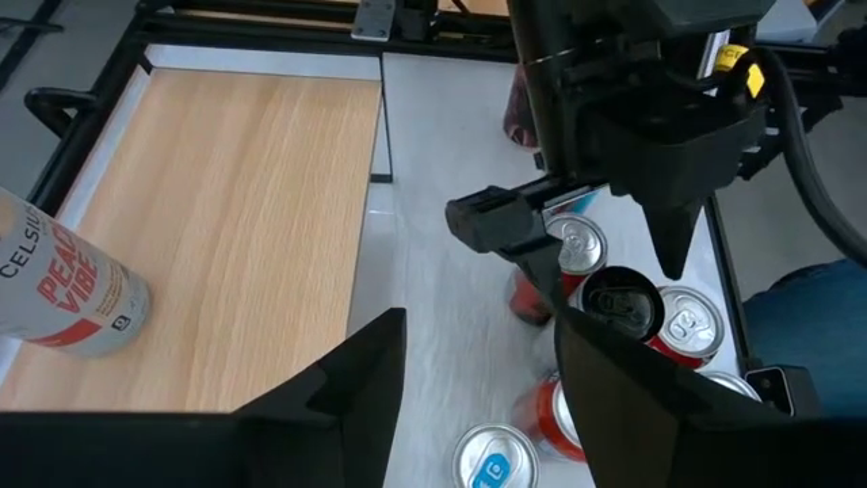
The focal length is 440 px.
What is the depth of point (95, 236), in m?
0.296
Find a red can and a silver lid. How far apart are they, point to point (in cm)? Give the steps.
Red can: pixel (539, 414), depth ≈ 30.9 cm
Silver lid: pixel (694, 331), depth ≈ 31.2 cm
Difference across the image ≈ 12.6 cm
Depth difference = 31.2 − 30.9 = 0.3 cm
Straight-line distance = √(difference across the image² + depth difference²) = √(12.6² + 0.3²) = 12.6 cm
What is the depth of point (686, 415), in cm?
5.8
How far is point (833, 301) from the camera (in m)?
0.566
